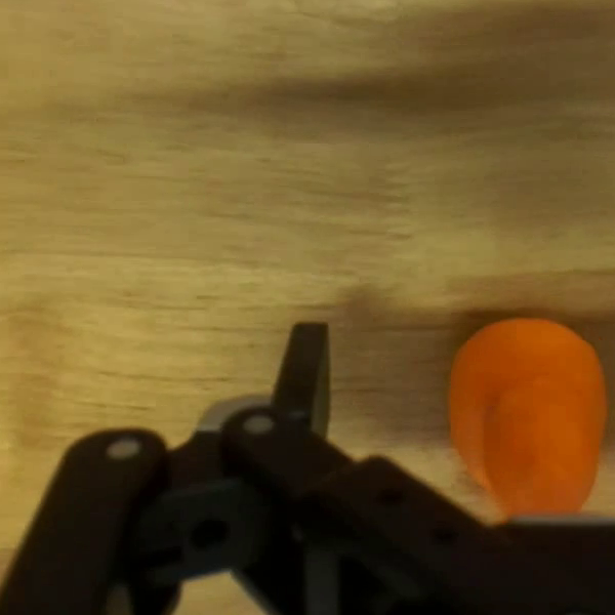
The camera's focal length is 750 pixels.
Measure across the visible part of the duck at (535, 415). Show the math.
Real size: about 3.5 cm
Endpoints: (449, 420), (607, 412)
Size in pixels = sqrt((607 - 449)^2 + (420 - 412)^2) = 158 px
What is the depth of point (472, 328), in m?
0.19
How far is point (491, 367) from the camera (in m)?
0.17
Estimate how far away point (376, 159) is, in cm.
18.0
